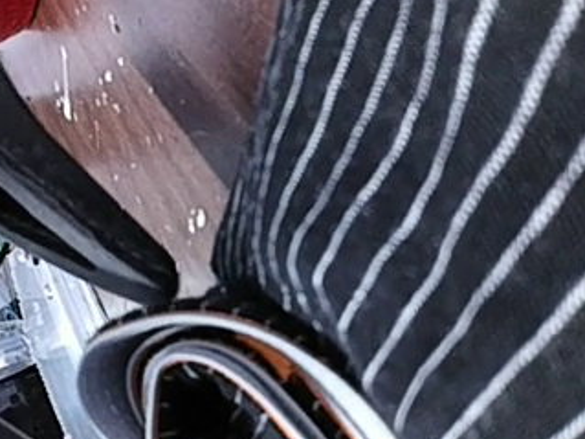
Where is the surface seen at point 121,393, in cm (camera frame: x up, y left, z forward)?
(-3.1, 3.2, 10.8)

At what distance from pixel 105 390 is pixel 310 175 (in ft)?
0.206

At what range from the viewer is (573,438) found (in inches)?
1.97

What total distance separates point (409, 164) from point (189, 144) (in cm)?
7.8

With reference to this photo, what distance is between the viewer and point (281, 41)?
0.262ft

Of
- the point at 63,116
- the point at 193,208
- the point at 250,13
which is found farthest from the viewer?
the point at 63,116

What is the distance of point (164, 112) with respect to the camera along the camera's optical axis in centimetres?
14.3

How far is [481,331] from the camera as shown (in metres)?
0.058

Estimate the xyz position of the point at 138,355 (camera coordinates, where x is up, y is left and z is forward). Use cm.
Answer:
(-2.2, 2.6, 10.0)

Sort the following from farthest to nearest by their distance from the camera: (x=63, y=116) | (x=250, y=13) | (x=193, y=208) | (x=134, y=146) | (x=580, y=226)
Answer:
1. (x=63, y=116)
2. (x=134, y=146)
3. (x=193, y=208)
4. (x=250, y=13)
5. (x=580, y=226)

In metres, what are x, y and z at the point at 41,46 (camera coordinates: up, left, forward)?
(0.081, 0.116, 0.266)

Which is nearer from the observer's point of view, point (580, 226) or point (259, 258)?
point (580, 226)

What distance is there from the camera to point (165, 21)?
0.422ft

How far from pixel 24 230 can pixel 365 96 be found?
8.3cm

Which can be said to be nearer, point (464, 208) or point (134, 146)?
point (464, 208)

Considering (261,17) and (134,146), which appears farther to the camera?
(134,146)

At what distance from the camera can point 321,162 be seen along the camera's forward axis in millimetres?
75

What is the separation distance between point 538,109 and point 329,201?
31mm

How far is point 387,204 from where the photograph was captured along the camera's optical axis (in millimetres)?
67

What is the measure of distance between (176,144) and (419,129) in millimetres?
88

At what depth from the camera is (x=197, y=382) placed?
103 millimetres

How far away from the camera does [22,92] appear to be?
0.344 metres

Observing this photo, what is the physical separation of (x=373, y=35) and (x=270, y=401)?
0.049 metres
